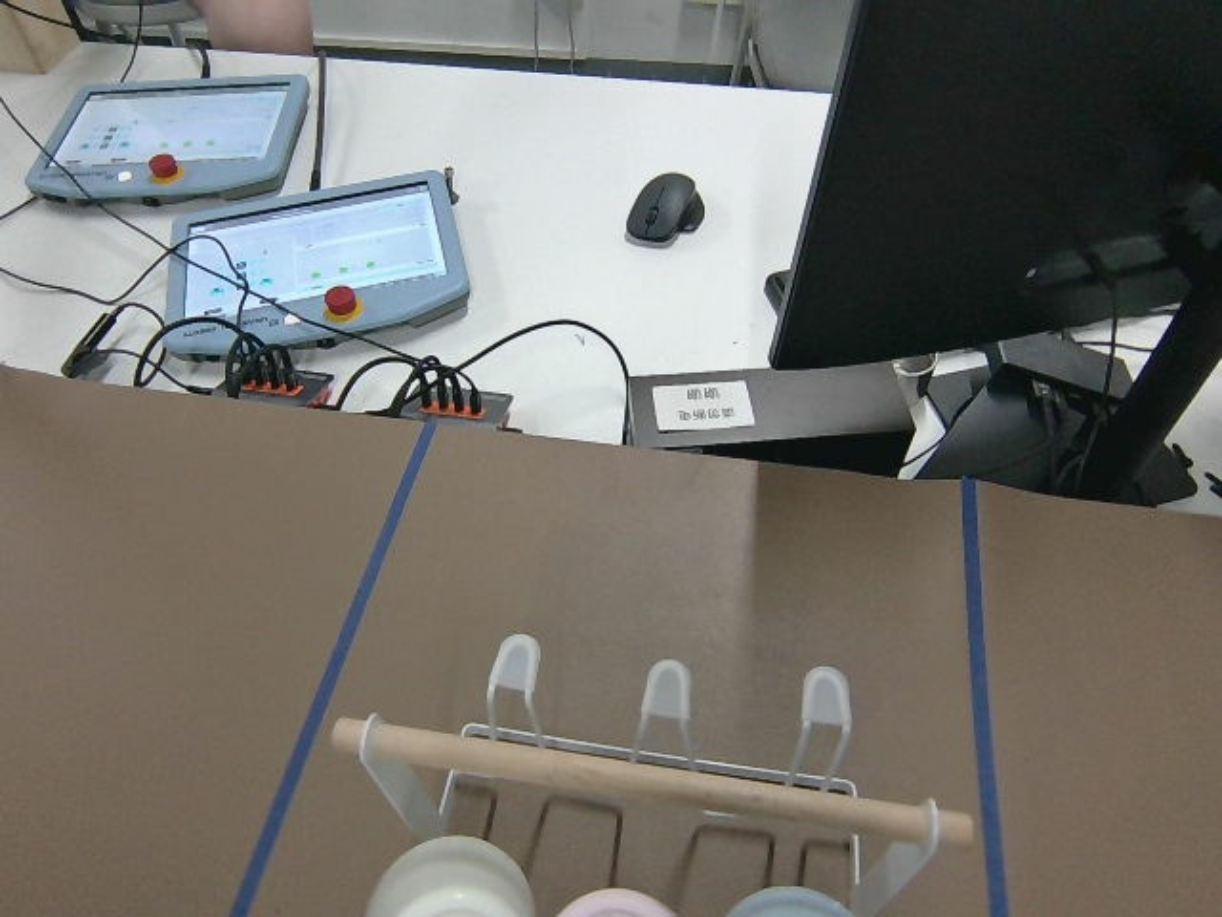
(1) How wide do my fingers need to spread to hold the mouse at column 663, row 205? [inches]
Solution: 3.2 in
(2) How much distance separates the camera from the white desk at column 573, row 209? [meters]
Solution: 1.006 m
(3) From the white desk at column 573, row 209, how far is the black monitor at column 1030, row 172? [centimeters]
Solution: 56.4 cm
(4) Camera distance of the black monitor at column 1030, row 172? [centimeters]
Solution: 54.0 cm
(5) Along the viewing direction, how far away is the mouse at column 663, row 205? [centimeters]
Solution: 95.8 cm
